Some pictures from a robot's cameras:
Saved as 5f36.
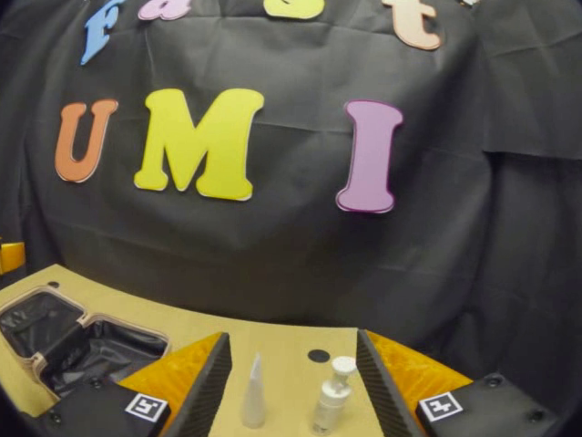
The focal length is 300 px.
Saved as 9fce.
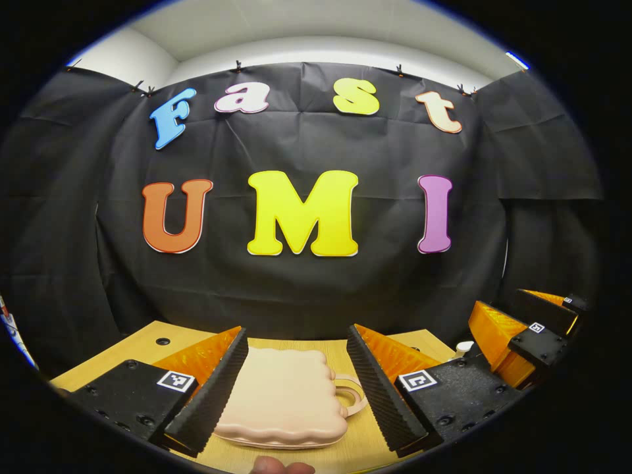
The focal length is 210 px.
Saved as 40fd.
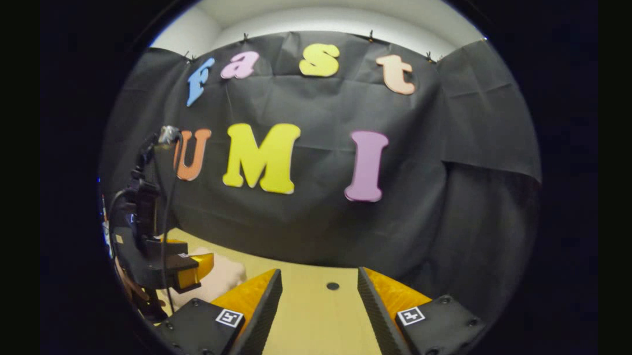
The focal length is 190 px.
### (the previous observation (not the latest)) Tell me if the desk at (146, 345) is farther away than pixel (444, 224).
No

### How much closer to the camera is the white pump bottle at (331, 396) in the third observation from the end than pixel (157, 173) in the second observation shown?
111 mm

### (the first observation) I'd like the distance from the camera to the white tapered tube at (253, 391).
413 mm

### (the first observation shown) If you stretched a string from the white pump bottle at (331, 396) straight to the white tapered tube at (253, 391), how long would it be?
130 mm

